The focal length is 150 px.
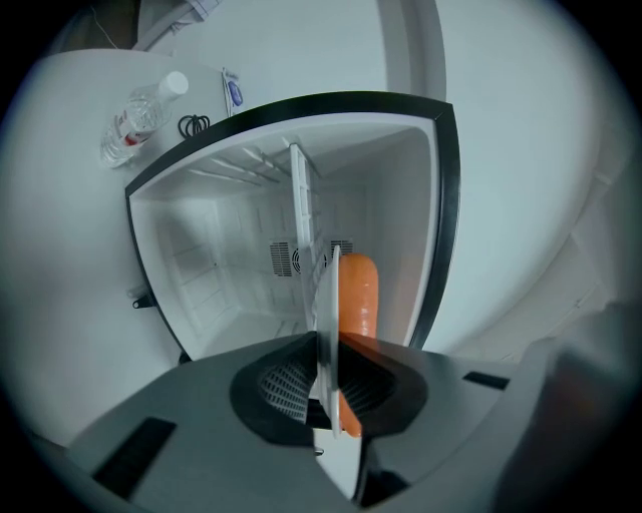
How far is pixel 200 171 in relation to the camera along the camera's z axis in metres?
0.143

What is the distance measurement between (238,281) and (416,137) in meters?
0.483

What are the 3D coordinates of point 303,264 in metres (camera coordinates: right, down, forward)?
(-0.019, 0.007, 0.154)

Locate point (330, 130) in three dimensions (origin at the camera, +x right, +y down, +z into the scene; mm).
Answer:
(7, -104, 103)

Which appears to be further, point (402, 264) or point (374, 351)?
point (402, 264)

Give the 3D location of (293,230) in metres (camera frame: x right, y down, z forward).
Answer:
(-0.066, -0.061, 0.347)

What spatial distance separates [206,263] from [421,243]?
1.409ft

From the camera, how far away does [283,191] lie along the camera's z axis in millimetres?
315

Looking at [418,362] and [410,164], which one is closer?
[418,362]

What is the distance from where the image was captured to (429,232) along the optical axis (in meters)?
0.113

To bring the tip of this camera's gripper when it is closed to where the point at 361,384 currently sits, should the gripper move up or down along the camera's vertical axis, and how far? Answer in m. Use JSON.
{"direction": "down", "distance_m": 0.021}

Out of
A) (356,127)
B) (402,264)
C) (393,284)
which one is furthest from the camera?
(393,284)

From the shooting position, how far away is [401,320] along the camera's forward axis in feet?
0.534

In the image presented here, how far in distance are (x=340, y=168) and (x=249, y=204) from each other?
0.237 meters

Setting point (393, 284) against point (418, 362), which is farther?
point (393, 284)

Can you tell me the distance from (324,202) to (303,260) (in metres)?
0.207

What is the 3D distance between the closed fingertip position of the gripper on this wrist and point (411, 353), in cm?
5.9

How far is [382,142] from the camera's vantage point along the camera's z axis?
0.120m

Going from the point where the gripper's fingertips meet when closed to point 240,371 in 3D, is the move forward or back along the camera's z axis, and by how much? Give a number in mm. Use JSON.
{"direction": "back", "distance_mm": 57}

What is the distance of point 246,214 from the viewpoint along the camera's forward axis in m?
0.345

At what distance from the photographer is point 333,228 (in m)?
0.340

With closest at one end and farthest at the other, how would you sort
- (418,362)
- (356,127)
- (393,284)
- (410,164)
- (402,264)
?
(418,362) → (356,127) → (410,164) → (402,264) → (393,284)

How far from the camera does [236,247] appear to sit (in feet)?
1.234

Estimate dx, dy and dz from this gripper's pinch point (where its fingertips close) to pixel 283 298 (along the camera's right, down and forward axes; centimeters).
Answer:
(-11.6, 6.3, 30.3)

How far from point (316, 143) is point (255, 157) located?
0.227 ft

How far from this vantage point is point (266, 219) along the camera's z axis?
1.130 feet

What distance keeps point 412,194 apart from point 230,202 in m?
0.391
